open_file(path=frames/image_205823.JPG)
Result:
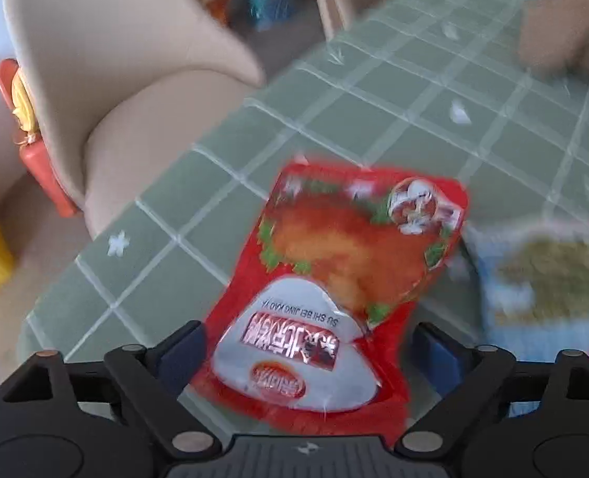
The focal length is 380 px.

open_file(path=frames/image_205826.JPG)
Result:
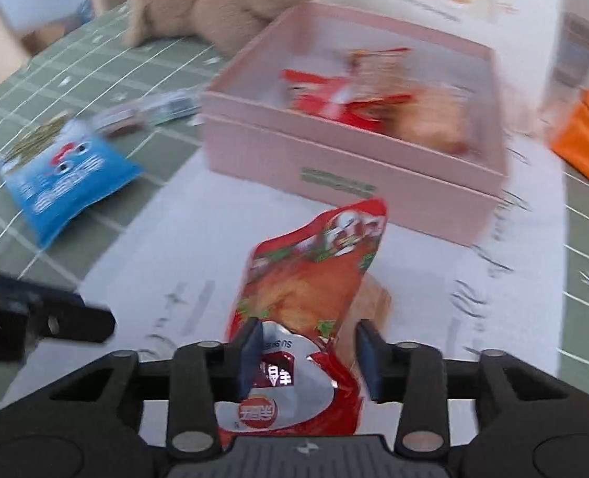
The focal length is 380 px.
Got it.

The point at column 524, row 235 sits 10.7 in from the camera.
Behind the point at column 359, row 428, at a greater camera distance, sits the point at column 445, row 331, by 1.6 in.
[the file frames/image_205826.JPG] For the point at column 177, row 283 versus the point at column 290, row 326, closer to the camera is the point at column 290, row 326.
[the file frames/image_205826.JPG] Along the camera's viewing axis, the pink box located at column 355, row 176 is 9.8 in out.
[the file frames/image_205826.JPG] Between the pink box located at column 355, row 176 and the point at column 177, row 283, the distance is 5.2 in.
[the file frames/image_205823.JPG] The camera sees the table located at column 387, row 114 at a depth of 9.2 in.
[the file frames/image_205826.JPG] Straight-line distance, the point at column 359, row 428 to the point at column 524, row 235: 7.8 in.
